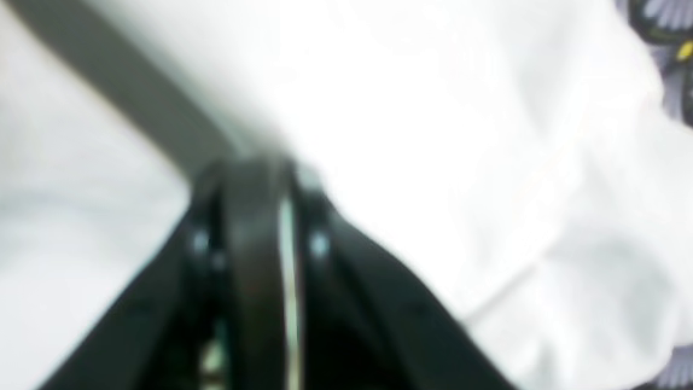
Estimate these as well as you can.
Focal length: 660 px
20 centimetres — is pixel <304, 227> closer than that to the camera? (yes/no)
yes
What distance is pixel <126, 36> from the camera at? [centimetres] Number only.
11.3
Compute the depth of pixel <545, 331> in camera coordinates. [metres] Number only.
0.147
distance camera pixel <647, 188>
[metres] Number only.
0.153
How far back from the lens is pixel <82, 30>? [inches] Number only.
4.5
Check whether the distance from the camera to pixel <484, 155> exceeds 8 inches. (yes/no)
no
